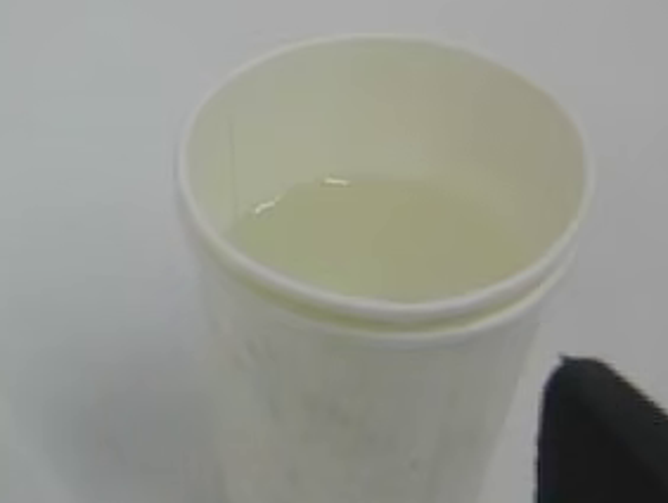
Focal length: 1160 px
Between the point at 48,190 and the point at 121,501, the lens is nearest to the point at 121,501.
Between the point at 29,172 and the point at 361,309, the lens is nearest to the point at 361,309.
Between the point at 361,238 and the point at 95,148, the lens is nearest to the point at 361,238.
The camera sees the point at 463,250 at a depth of 235mm.
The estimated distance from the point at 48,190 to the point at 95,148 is 24mm.
